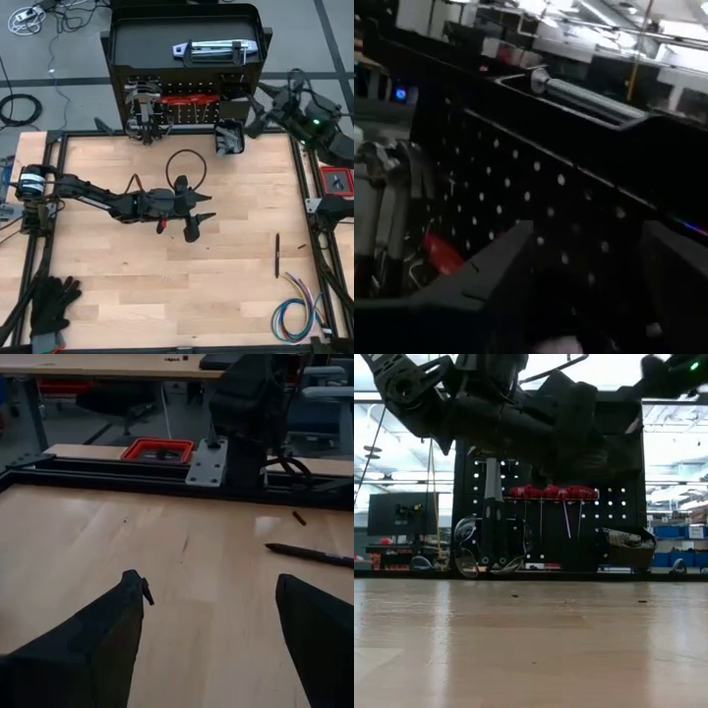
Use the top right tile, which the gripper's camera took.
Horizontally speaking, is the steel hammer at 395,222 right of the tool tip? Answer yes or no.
no
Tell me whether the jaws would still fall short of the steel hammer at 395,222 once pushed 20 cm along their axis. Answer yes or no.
yes
